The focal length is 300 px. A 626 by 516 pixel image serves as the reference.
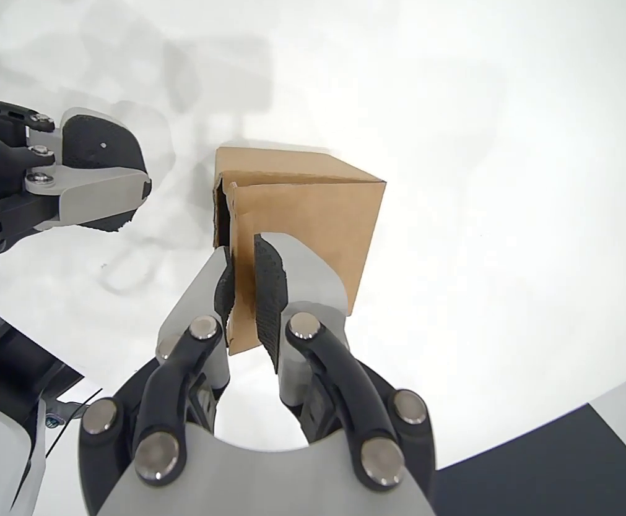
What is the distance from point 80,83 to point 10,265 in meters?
0.176

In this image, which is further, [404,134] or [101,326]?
[101,326]

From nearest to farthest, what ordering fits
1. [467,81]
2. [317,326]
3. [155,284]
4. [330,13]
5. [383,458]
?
[383,458], [317,326], [330,13], [467,81], [155,284]

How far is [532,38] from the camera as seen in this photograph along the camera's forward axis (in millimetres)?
200

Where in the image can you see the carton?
(313,218)

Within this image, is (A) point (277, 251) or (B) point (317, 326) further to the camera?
(A) point (277, 251)

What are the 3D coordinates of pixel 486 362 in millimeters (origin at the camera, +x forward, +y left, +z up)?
(338, -186, -115)

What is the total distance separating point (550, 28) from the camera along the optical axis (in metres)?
0.198

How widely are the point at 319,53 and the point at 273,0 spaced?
4.1 cm

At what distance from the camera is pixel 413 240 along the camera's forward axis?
26.1 cm

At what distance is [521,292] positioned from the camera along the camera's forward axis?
0.298 m

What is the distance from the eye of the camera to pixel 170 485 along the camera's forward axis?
0.052m

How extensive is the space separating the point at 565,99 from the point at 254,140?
22.7 centimetres

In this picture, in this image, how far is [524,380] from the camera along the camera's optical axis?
1.176ft

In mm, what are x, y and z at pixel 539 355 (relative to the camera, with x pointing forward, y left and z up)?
(341, -244, -107)

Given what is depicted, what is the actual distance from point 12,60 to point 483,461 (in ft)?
2.164

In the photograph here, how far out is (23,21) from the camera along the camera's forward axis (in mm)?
153

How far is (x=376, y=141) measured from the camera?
220mm
